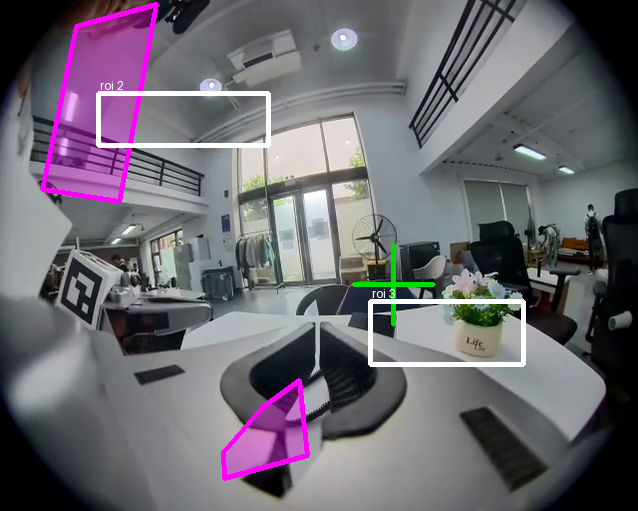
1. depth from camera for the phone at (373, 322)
about 0.34 metres
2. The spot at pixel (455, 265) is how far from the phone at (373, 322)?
about 3.02 metres
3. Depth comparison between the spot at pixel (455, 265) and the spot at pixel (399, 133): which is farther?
the spot at pixel (399, 133)
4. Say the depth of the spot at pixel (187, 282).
about 3.40 metres
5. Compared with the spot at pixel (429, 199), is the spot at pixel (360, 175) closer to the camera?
no
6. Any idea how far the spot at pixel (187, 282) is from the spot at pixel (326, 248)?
about 4.00 metres
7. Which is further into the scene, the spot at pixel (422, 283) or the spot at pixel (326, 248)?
the spot at pixel (326, 248)
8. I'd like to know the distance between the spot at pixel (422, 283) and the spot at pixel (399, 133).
about 3.57 metres
